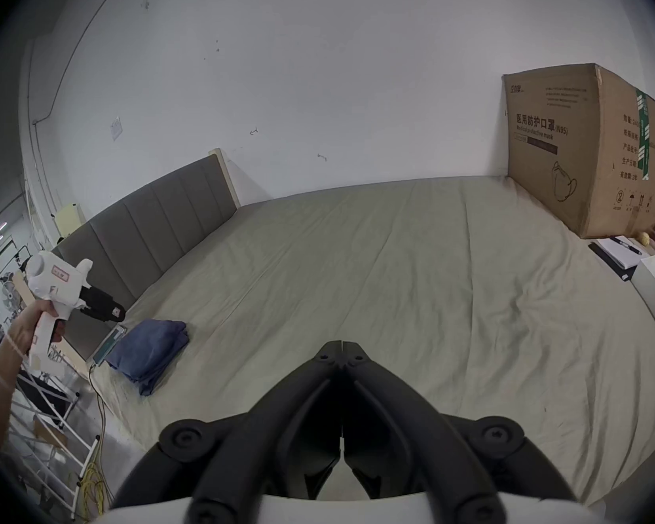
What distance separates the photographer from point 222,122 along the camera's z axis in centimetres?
100.9

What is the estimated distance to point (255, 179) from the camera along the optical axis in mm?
1189

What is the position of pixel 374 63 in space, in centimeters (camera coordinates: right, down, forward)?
(19.3, -85.2, 70.4)

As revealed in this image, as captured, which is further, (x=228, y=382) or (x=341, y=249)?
(x=341, y=249)

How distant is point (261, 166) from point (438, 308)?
44.51 inches

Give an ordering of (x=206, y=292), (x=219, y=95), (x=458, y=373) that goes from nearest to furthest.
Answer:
(x=458, y=373), (x=206, y=292), (x=219, y=95)

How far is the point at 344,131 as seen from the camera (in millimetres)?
931

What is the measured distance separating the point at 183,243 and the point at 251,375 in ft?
2.667

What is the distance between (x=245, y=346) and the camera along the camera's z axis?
1.312ft

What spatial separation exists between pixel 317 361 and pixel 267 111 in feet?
3.934

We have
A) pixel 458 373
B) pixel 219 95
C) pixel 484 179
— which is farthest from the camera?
pixel 219 95

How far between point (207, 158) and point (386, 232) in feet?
3.381

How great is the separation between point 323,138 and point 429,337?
98.3cm

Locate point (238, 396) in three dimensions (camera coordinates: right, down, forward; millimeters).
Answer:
(-148, 221, 312)

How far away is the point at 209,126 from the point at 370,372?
144.2cm

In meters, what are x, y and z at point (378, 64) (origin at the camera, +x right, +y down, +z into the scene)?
(0.208, -0.847, 0.703)

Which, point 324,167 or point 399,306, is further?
point 324,167

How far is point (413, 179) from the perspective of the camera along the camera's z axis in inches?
37.81

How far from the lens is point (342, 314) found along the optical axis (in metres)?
0.414

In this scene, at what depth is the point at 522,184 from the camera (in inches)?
27.16

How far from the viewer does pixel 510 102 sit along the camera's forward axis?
1.929 feet

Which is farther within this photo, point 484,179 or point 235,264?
point 484,179

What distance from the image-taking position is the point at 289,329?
0.414 metres
